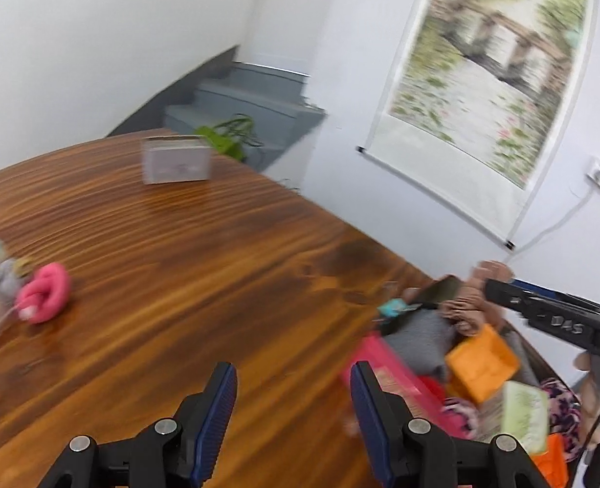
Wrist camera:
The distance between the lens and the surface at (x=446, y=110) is 102 cm.
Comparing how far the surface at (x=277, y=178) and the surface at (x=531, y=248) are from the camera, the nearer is the surface at (x=531, y=248).
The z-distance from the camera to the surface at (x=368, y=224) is 141 cm.
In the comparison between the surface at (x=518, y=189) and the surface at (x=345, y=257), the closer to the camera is the surface at (x=345, y=257).
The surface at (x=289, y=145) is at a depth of 142 cm.
